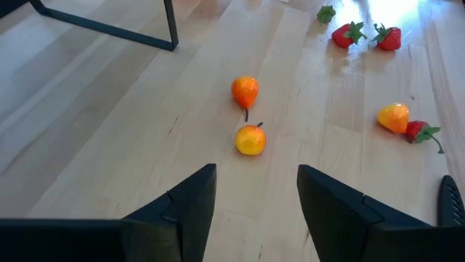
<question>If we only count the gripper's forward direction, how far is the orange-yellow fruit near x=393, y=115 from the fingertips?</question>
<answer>About 6.2 inches.</answer>
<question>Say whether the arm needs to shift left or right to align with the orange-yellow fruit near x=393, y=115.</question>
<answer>Right.</answer>
